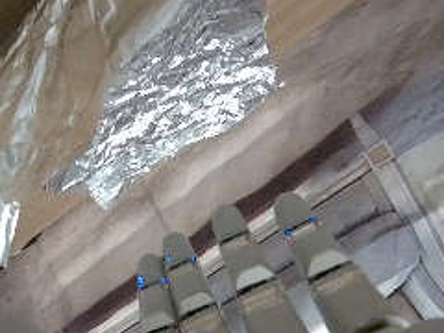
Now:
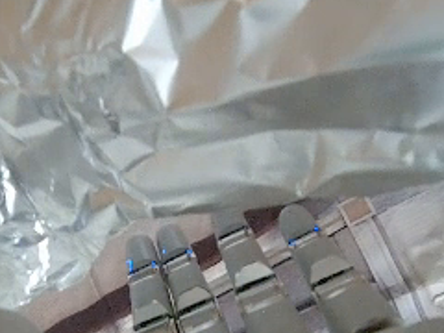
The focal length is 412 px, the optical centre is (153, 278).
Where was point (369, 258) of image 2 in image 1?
[390, 193]
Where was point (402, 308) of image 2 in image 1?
[418, 230]
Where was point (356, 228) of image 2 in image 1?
[379, 170]
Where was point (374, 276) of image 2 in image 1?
[395, 207]
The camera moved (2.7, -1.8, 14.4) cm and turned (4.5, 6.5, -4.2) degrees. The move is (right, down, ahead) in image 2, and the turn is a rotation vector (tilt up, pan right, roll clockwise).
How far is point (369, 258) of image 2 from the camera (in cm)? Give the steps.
Match in image 1: (390, 193)
Lens distortion: small, but non-square pixels can throw off triangulation
Depth: about 41.5 cm
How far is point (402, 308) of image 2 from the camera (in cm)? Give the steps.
Match in image 1: (418, 230)
Lens distortion: small
Corrected for the turn = (418, 230) rotated by (-4.5, -6.5, 4.2) degrees = (357, 281)
Disparity in x = 357 - 402 = -45 px
Pixels from centre = 357 - 153 = 204 px
Depth = (focal length * move right - pixels from centre * move ahead) / disparity = (412 * 2.7 - 204 * 14.4) / (-45) = (1112.4 - 2937.6) / (-45) = -1825.2 / (-45) = 40.6 cm
